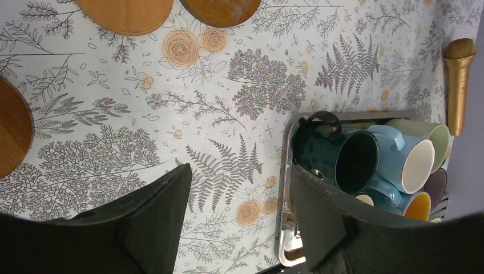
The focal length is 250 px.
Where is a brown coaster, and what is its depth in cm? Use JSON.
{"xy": [130, 17], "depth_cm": 23.1}
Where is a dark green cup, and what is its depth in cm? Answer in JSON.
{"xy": [337, 151], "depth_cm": 30.3}
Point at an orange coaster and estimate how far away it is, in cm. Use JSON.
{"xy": [15, 121], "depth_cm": 20.3}
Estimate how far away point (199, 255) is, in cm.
33.4
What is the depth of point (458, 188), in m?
0.689
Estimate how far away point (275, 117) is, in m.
0.348
